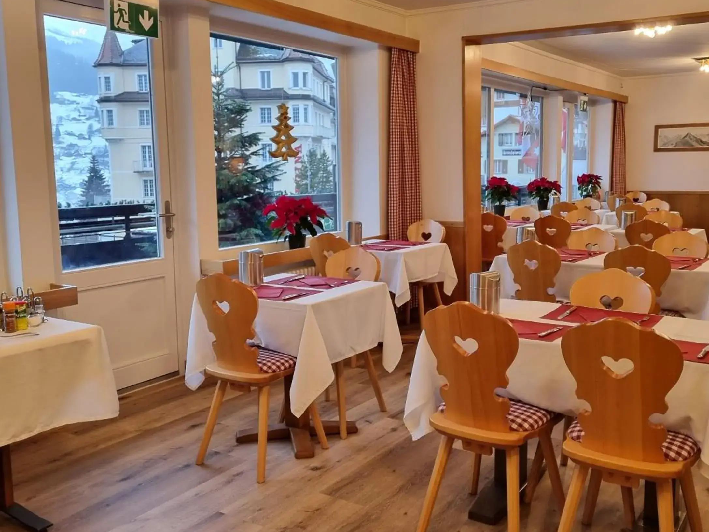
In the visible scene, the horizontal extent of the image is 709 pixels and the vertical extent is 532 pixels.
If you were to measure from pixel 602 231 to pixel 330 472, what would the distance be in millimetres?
2982

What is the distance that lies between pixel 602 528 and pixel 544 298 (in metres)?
1.83

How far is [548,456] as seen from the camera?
2592 millimetres

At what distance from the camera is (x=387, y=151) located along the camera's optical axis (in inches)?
233

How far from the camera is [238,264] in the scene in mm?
4158

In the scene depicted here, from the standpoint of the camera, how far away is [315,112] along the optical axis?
5620 mm

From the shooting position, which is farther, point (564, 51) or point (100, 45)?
point (564, 51)

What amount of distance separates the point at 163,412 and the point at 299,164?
233cm

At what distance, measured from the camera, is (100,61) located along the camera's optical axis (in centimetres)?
400

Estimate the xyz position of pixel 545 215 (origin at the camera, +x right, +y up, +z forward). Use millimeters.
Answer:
(1802, 479, 6882)

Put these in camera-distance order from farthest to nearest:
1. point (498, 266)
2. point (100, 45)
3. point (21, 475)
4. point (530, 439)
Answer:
point (498, 266) > point (100, 45) > point (21, 475) > point (530, 439)

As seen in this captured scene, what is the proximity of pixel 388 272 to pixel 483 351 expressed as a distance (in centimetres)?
277

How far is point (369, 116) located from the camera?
5866 mm

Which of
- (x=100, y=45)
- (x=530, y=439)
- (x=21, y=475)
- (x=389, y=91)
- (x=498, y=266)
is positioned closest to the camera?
(x=530, y=439)

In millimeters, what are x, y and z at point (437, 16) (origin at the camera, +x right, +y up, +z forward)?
(676, 2034, 5905)

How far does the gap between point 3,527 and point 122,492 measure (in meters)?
0.46

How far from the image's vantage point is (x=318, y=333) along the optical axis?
124 inches

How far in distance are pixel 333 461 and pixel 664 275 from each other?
2.00 meters

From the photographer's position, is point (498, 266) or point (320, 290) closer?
point (320, 290)

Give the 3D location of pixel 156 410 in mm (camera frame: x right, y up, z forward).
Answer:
(-1075, -782, 3915)

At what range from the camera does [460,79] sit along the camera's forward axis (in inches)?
231

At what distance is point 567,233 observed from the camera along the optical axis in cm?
575

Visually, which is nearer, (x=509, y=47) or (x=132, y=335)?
(x=132, y=335)
